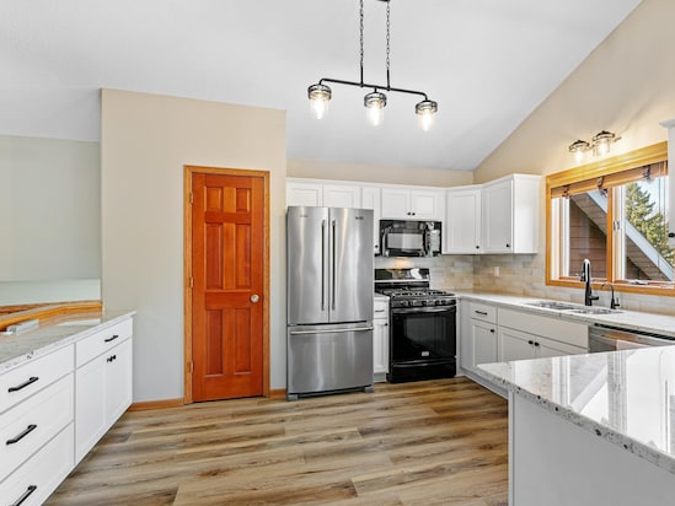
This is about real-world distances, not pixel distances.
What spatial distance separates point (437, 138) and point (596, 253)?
196 centimetres

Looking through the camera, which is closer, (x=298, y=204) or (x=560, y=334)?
(x=560, y=334)

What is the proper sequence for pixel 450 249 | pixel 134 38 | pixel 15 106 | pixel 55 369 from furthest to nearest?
1. pixel 450 249
2. pixel 15 106
3. pixel 134 38
4. pixel 55 369

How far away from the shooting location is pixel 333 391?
344cm

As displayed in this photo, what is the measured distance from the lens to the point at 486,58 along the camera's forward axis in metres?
3.14

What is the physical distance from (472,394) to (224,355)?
2.29m

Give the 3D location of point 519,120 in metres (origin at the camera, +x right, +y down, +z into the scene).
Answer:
(1.97, -1.43, 3.98)

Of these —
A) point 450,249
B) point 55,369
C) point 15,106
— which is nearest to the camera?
point 55,369

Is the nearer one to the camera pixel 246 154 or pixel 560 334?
pixel 560 334

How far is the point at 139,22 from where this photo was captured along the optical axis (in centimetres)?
258

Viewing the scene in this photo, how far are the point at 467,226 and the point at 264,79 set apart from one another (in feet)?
8.76

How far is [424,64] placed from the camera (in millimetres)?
3134

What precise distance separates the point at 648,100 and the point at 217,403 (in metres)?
4.21

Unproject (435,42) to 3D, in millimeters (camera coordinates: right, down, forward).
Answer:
(781, -1671, 2934)

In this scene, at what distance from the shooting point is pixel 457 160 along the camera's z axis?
4576 mm

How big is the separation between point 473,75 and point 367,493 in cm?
334

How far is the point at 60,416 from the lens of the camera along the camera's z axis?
197cm

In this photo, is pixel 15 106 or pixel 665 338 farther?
pixel 15 106

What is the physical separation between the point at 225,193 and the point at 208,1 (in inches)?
56.5

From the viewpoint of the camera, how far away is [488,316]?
3521mm

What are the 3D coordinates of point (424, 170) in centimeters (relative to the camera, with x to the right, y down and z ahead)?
(111, -105, 469)

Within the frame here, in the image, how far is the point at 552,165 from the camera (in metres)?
3.65

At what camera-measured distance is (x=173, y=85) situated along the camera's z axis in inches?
123
